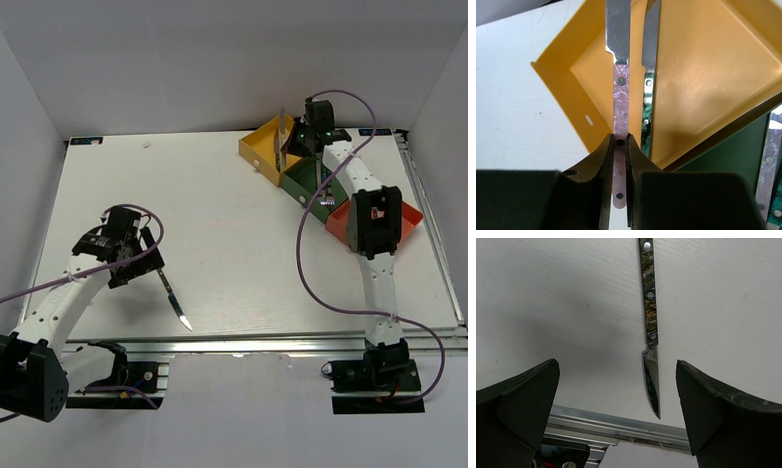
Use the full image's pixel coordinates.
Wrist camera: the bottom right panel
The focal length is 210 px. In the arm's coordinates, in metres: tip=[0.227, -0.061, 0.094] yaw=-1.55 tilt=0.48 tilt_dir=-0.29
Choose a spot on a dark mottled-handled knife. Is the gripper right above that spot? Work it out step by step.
Dark mottled-handled knife: pixel (649, 301)
Going straight down, the gripper lands at: (607, 323)
Error right in the picture ≈ 0.044 m
Error up in the picture ≈ 0.025 m
Picture right, in the arm's axes = (cos(yaw), sin(yaw)) = (cos(-1.55), sin(-1.55)) = (0.021, -1.000)
Picture up, in the arm's axes = (-sin(yaw), cos(yaw)) = (1.000, 0.021)
Move = error right * picture right + error up * picture up = 0.044 * (0.021, -1.000) + 0.025 * (1.000, 0.021) = (0.026, -0.043) m
Target = tip + move = (0.227, -0.061) + (0.026, -0.043) = (0.253, -0.104) m
Distance to move = sqrt(0.026^2 + (-0.043)^2) = 0.050 m
Lined up (within 0.02 m)? 0.050 >= 0.02, so no
